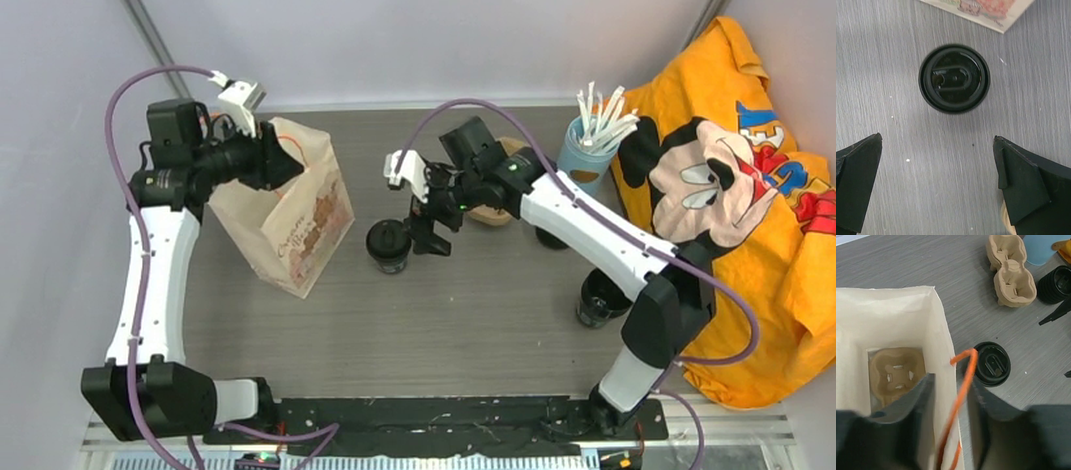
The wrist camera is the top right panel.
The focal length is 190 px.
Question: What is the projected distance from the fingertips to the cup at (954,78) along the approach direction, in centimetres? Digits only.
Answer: 10.0

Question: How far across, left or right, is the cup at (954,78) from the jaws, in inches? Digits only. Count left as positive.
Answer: -0.8

